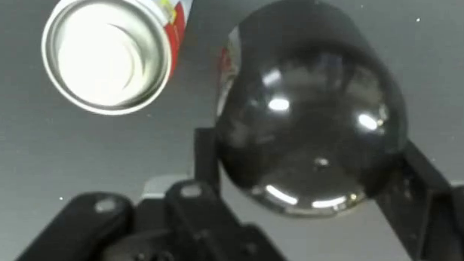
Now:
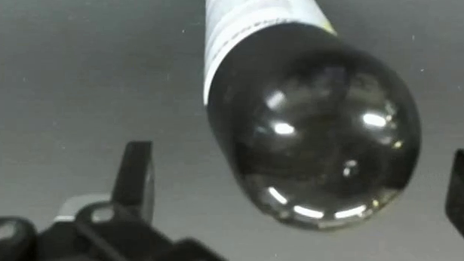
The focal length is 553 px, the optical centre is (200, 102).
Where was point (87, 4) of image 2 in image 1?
out of view
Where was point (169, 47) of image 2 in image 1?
hidden
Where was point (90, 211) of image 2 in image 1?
on the gripper
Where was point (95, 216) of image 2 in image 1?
on the gripper
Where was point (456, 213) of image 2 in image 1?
on the gripper
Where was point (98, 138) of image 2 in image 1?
[0, 77]
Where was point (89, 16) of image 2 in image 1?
out of view
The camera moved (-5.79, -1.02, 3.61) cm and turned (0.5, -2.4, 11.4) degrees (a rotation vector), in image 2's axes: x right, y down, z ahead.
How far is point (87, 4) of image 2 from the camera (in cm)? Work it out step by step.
In image 1: out of view, so can't triangulate
Depth ≈ 31.4 cm
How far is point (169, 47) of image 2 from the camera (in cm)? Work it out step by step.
In image 1: hidden, so can't triangulate
Depth ≈ 32.4 cm
